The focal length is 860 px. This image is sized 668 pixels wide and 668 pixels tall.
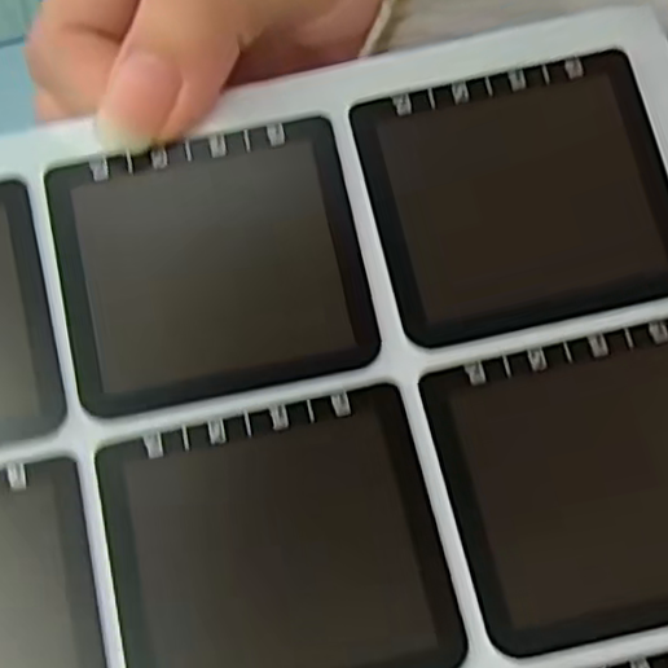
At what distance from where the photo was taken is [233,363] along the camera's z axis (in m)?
0.158

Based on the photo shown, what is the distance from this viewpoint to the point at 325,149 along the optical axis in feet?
0.534

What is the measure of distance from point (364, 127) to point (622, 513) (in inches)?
3.28

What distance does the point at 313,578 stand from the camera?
15.0 centimetres

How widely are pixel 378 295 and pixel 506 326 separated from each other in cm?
2.4

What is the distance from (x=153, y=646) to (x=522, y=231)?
0.322 feet

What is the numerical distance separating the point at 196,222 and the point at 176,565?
62 millimetres

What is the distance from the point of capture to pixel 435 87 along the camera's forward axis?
0.166 meters

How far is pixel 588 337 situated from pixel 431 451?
3.6 centimetres

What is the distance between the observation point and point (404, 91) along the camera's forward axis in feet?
0.541

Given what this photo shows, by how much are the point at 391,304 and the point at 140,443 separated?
5.2 cm

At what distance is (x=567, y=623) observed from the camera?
15.0 centimetres

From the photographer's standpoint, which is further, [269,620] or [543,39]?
[543,39]

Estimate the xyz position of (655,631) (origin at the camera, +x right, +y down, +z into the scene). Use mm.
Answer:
(52, 48, 150)

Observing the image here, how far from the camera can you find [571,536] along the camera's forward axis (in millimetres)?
155

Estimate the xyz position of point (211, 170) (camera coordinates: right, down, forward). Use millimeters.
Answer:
(-23, -31, 161)

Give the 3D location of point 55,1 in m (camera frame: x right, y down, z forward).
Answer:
(-0.055, -0.065, 0.162)

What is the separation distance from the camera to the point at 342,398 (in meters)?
0.158

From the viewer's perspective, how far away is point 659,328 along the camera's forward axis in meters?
0.163
